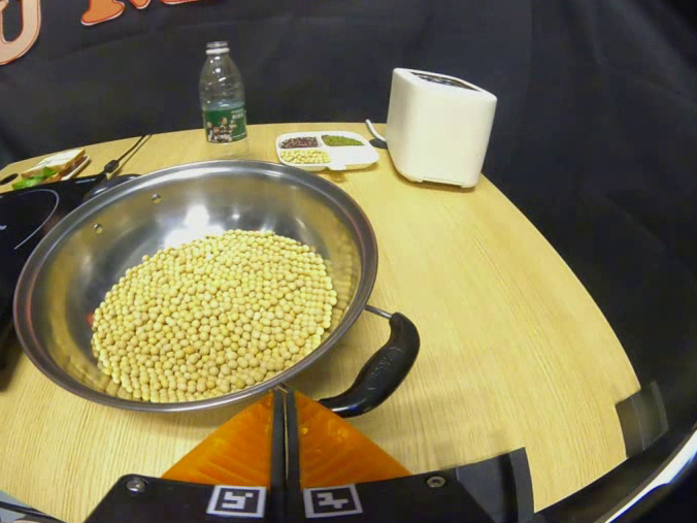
Which one is farther, camera-wise: pixel 457,227 or pixel 147,41?

pixel 147,41

Work out whether pixel 327,99 or pixel 474,201 is the more distant one.

pixel 327,99

Guess how far pixel 322,19 is from the lens. (Unit: millimetres)

541

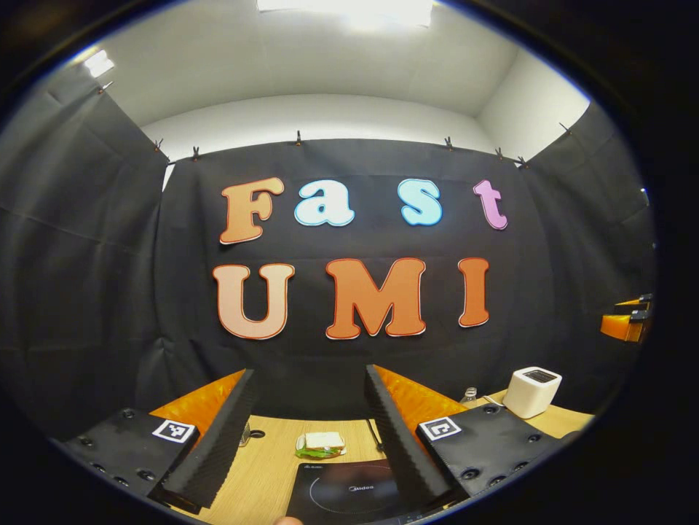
Which one is farther, camera-wise: pixel 133,397 or pixel 269,94?

pixel 269,94

Guess how far pixel 372,282 is from the lens. (Unit: millimetres)

789

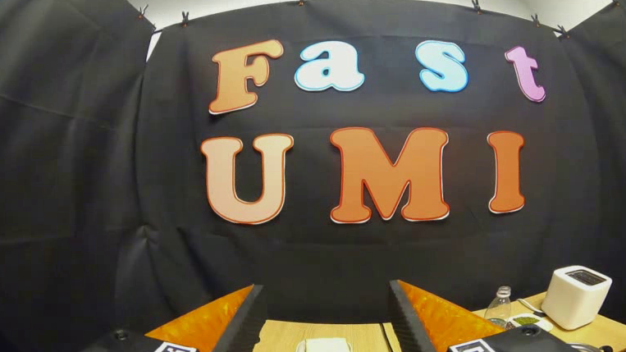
Guess how far pixel 372,16 is from the lens. (Unit: millimetres)

808

